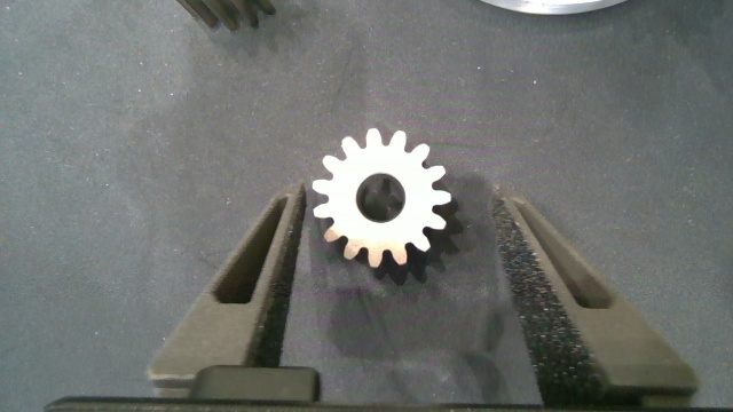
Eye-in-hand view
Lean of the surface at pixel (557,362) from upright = 5 deg
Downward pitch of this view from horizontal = 88 deg
